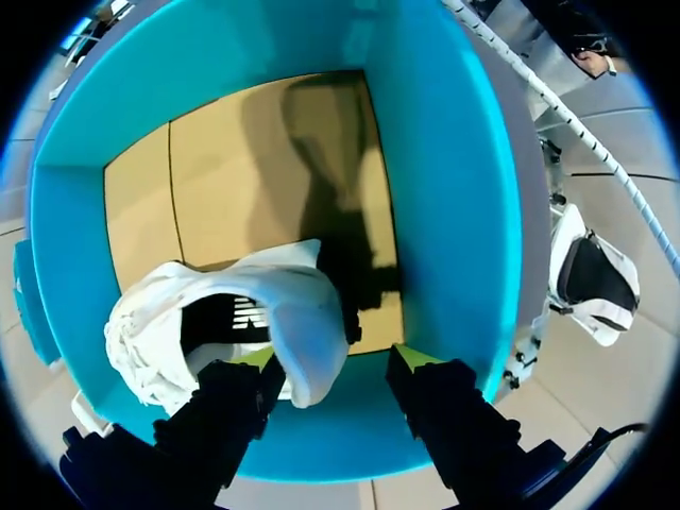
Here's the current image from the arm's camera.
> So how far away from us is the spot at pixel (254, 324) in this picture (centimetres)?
16cm
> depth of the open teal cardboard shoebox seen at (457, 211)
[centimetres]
9cm
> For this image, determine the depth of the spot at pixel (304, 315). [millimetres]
99mm
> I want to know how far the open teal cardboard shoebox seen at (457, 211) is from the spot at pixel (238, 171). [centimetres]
18cm
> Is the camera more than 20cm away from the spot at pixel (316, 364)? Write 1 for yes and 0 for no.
0
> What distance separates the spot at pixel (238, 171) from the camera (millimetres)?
178mm
